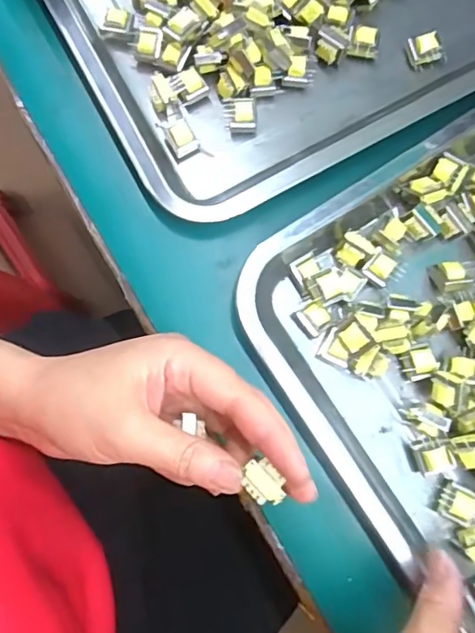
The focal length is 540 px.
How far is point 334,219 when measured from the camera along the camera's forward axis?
319mm

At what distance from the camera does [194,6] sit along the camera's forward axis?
328mm

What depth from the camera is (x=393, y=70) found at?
0.348 m

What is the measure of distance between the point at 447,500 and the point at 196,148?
0.248 meters

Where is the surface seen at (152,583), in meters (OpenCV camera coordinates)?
(-0.064, 0.191, 0.406)

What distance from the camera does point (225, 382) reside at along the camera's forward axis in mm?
248

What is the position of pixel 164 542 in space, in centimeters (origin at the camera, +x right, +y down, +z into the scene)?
(-5.6, 16.4, 41.2)

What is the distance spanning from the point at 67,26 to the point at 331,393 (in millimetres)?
281

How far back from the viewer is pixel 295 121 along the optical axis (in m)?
0.340

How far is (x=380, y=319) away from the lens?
315mm

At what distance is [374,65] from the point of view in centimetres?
34.8

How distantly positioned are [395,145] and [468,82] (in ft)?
0.203

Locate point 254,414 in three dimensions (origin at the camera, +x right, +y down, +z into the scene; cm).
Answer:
(0.6, 4.1, 24.4)

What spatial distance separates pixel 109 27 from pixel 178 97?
0.220 ft

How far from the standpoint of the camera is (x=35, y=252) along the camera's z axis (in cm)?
104.8

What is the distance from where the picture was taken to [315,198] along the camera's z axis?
327mm
